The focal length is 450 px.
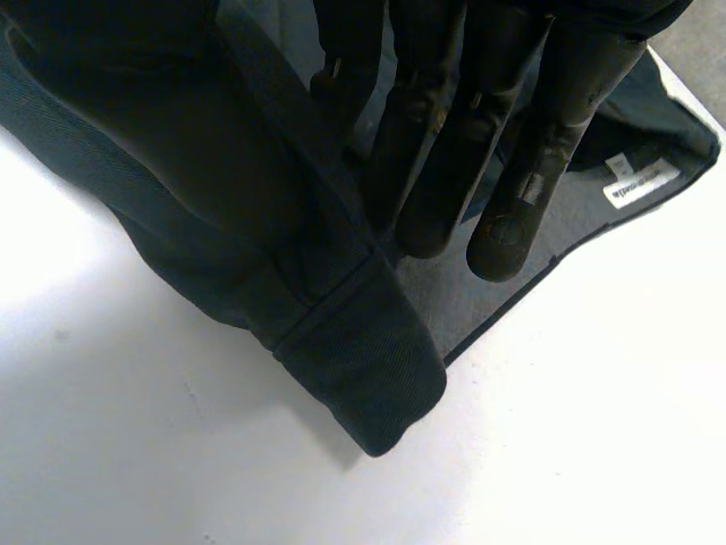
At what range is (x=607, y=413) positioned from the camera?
0.620 feet

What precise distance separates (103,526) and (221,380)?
0.129 feet

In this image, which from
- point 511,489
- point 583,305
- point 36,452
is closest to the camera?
point 36,452

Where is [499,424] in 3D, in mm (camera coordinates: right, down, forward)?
(51, 56, 160)

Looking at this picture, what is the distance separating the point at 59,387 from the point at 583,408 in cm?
18.4

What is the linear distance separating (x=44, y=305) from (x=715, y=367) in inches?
12.42

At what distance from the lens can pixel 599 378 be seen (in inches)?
7.79

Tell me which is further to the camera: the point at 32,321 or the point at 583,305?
the point at 583,305

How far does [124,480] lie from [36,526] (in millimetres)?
17

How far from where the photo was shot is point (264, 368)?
0.123m

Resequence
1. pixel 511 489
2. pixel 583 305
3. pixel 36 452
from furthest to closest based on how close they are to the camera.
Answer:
1. pixel 583 305
2. pixel 511 489
3. pixel 36 452

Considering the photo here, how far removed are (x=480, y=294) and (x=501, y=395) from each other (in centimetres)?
4.2

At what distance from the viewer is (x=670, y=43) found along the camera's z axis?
575 millimetres

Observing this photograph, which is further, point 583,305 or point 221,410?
point 583,305

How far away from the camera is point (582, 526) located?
158 millimetres

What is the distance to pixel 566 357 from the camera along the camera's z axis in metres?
0.193

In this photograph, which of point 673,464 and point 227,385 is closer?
point 227,385

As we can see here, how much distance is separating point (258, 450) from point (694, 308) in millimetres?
282

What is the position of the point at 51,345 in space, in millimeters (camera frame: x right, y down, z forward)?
(-74, 19, 107)

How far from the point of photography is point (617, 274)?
24.6 cm

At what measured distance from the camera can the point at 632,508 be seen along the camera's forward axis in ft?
0.566

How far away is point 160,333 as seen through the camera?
0.383 ft

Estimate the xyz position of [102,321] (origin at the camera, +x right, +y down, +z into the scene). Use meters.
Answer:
(-0.065, 0.013, 0.113)
